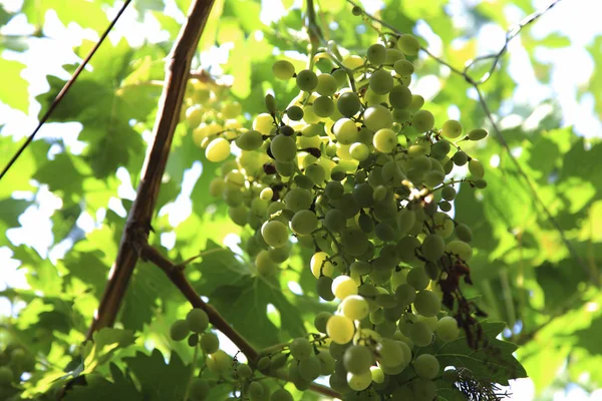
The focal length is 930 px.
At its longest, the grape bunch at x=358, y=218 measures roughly 21.0 cm.
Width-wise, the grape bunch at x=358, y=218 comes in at 14.3 cm.
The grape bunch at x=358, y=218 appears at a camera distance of 54.1 cm.
